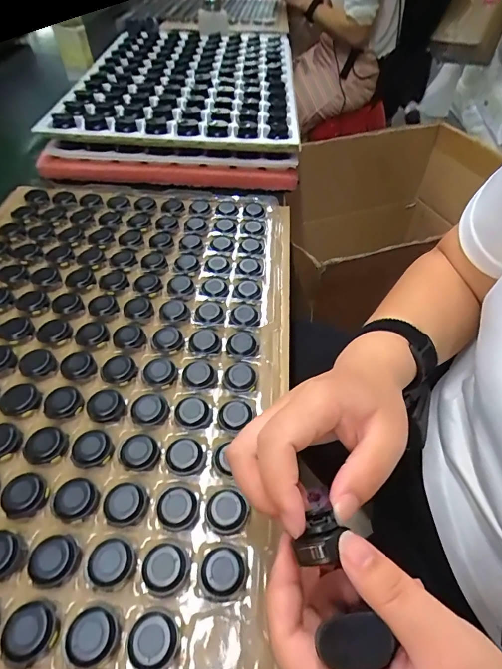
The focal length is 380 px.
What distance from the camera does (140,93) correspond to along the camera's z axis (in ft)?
1.902

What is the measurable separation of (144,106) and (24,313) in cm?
36.3

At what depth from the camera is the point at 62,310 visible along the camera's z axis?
0.381 m

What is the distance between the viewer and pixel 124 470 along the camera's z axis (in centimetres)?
28.6

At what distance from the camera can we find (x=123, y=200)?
507 mm

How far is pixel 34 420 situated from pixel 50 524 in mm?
87

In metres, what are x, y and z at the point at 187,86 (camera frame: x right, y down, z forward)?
(-0.101, -0.390, 0.600)

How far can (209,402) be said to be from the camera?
0.328 metres

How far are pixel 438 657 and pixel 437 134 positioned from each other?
1.070m

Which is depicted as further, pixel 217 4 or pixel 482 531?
pixel 217 4

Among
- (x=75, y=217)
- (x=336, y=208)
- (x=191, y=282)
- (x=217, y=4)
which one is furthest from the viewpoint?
(x=336, y=208)

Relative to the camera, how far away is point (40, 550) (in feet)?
0.809

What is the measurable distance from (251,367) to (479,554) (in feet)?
0.766

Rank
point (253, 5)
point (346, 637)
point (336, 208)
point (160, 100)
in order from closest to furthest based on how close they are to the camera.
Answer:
point (346, 637) < point (160, 100) < point (336, 208) < point (253, 5)

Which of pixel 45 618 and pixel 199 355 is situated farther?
pixel 199 355

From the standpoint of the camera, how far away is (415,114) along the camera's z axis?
1855mm

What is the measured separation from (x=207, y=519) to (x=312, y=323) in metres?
0.455

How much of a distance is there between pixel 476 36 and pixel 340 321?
1896 mm

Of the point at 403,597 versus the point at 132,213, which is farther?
the point at 132,213

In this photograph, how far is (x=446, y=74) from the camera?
203.9 cm

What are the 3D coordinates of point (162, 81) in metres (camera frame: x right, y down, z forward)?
(-0.142, -0.405, 0.610)

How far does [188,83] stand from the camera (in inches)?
23.96

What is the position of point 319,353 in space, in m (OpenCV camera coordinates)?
(0.124, 0.034, 0.693)
